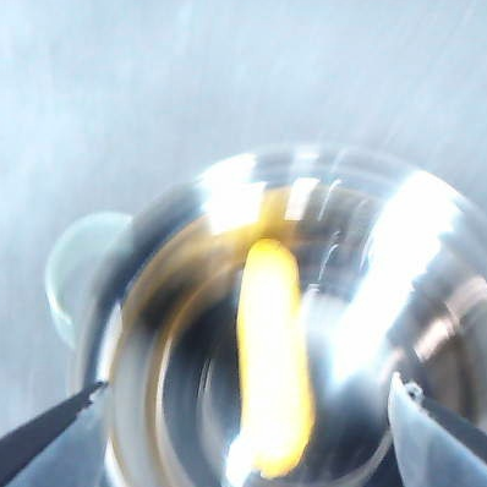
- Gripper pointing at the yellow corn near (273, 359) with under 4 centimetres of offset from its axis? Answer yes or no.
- No.
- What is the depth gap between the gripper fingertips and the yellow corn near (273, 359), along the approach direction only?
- 174 millimetres.
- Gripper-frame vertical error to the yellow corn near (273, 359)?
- 85 millimetres down.
